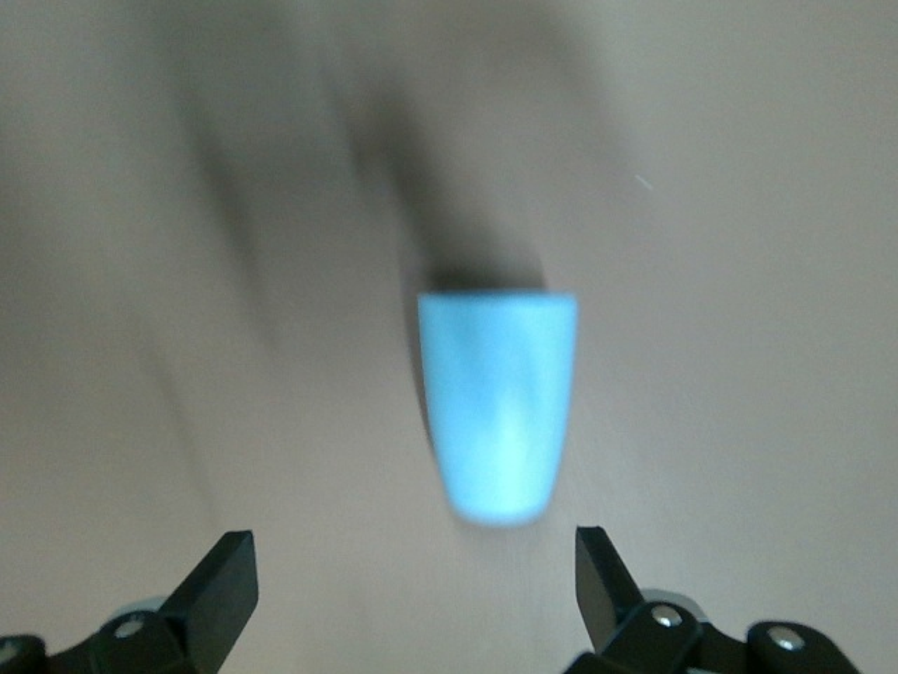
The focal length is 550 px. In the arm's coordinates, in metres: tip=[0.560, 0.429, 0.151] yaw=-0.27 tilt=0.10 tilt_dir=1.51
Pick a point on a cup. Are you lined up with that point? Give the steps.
Cup: pixel (498, 407)
Where the gripper would land: (435, 445)
Offset right in the image ≈ 0.033 m
Offset up in the image ≈ 0.023 m
Image right, in the arm's axes = (cos(yaw), sin(yaw)) = (cos(-0.27), sin(-0.27)) = (0.964, -0.267)
Image up, in the arm's axes = (-sin(yaw), cos(yaw)) = (0.267, 0.964)
Move = offset right × image right + offset up × image up = 0.033 × (0.964, -0.267) + 0.023 × (0.267, 0.964) = (0.038, 0.013) m
New position = tip + move = (0.560, 0.429) + (0.038, 0.013) = (0.598, 0.442) m
Distance to move = √(0.038² + 0.013²) = 0.040 m
Lined up (within 0.02 m)? 0.040 ≥ 0.02, so no
